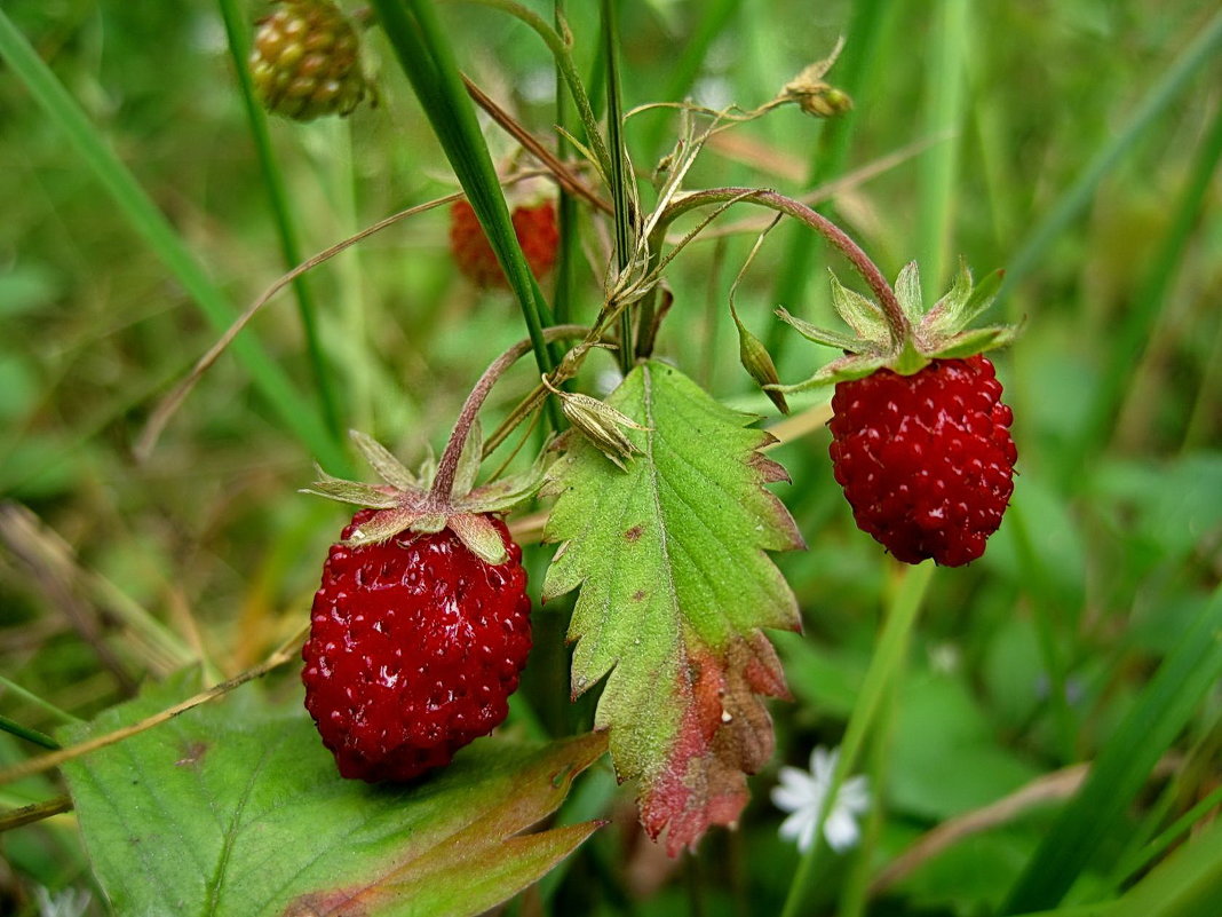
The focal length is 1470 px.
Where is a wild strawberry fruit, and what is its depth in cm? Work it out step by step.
Position in the image: (417, 615)
Endpoints: (382, 779), (455, 434)
Apparent span = √((455 - 382)² + (779 - 434)²) = 353 px
Physical span ≈ 1.9 cm
Depth = focal length × physical span / apparent span = 1470 × 1.9 / 353 = 7.9 cm
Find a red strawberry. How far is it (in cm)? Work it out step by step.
Position in the image: (918, 416)
Endpoints: (859, 250), (945, 564)
Apparent span = √((945 - 859)² + (564 - 250)²) = 326 px
Physical span ≈ 1.7 cm
Depth = focal length × physical span / apparent span = 1470 × 1.7 / 326 = 7.7 cm
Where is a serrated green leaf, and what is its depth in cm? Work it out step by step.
Position in the image: (675, 597)
Endpoints: (657, 362), (693, 843)
Apparent span = √((693 - 657)² + (843 - 362)²) = 482 px
Physical span ≈ 2.5 cm
Depth = focal length × physical span / apparent span = 1470 × 2.5 / 482 = 7.6 cm
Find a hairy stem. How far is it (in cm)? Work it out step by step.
Position in the image: (478, 402)
Endpoints: (429, 496), (556, 325)
Apparent span = √((556 - 429)² + (496 - 325)²) = 213 px
Physical span ≈ 1.2 cm
Depth = focal length × physical span / apparent span = 1470 × 1.2 / 213 = 8.3 cm
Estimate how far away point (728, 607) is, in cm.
7.7
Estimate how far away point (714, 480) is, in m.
0.080
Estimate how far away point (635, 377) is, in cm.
8.4
